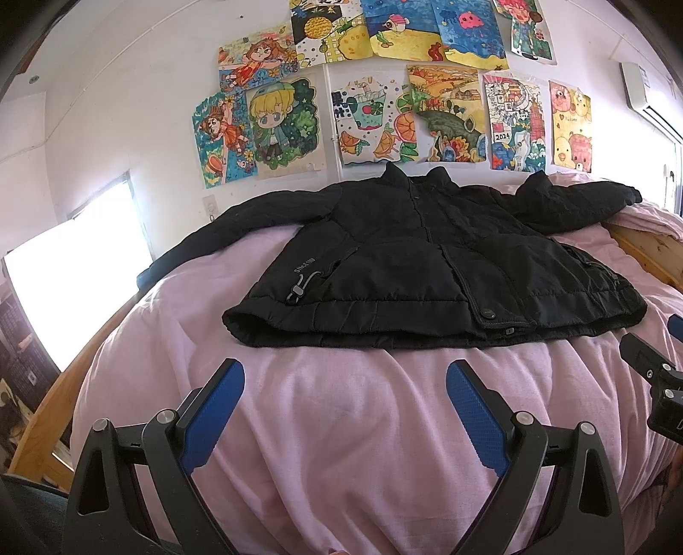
1. Can you tell me whether the black padded jacket near 427,264 or the surface at 359,472 is closer to the camera?
surface at 359,472
2. Of the surface at 478,218 and the pink sheet near 342,427, which one is farther from the camera?
surface at 478,218
3. Is it the surface at 194,222 or the surface at 500,174 that's closer to the camera?
surface at 500,174
4. So how far away from us is the surface at 173,288 in this picture? Report lengths in mm. Number only.
322
5. Depth order question: does the surface at 313,152 come after the surface at 485,312 going away from the camera?
Yes.
